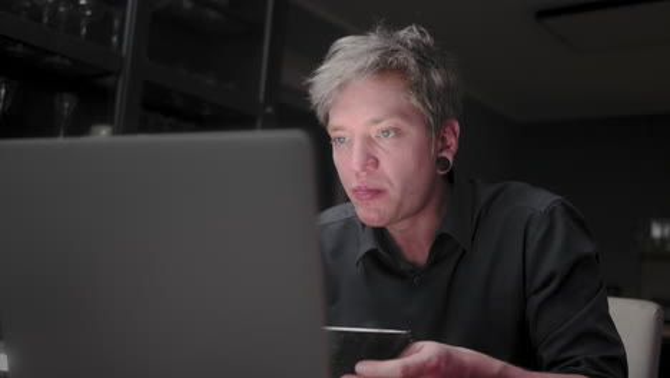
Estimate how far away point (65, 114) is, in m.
2.598
